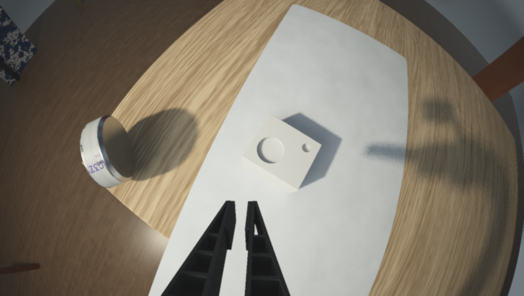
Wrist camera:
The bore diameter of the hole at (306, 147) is 0.011 metres.
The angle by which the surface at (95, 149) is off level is 17 deg.
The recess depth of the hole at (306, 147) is 0.005 metres.
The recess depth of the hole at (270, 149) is 0.005 metres.
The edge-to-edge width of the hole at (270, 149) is 0.031 metres.
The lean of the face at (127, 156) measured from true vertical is 0 deg.
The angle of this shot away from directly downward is 18 deg.
